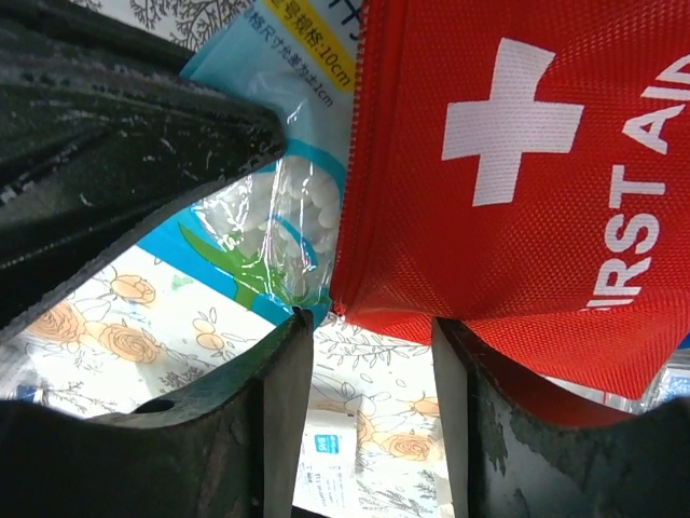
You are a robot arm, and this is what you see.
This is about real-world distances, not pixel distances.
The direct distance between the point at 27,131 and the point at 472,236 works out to 8.8 centimetres.
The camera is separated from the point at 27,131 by 7.6 centimetres.
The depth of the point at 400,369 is 20.0 centimetres.
